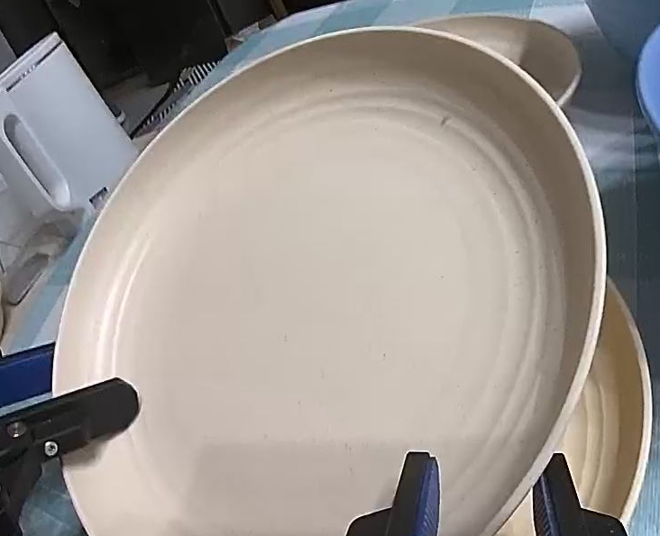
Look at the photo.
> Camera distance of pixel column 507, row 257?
approx. 0.145 m
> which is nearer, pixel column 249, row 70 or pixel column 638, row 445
pixel column 638, row 445
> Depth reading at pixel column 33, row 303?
approx. 0.407 m
